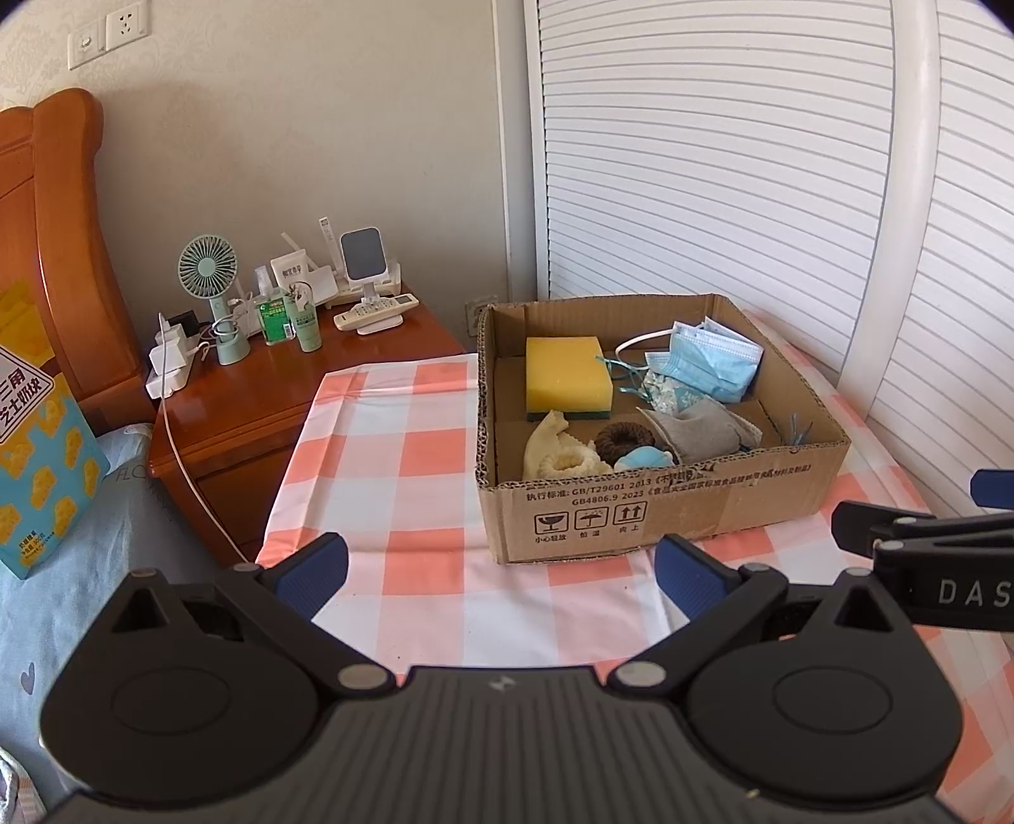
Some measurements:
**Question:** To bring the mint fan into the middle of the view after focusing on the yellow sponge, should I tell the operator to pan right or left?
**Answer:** Left

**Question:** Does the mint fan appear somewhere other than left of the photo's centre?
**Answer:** No

